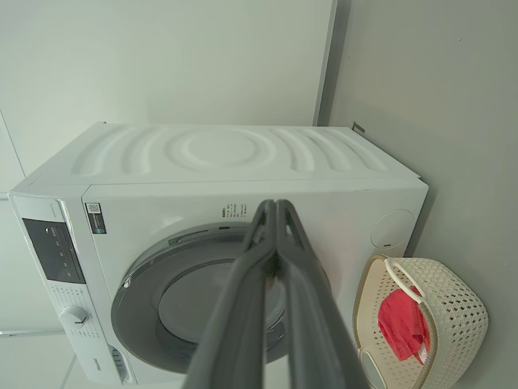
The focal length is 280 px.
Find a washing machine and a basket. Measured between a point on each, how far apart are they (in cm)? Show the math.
Washing machine: pixel (135, 206), depth ≈ 49.5 cm
Basket: pixel (450, 305), depth ≈ 45.8 cm
Offset across the image ≈ 56.4 cm
Depth offset = 49.5 - 45.8 = 3.7 cm
Distance = √(offset across the image² + depth offset²) = √(56.4² + 3.7²) = 56.5 cm
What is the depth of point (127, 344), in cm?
60.7
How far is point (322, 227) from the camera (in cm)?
55.9
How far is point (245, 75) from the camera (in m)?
0.926
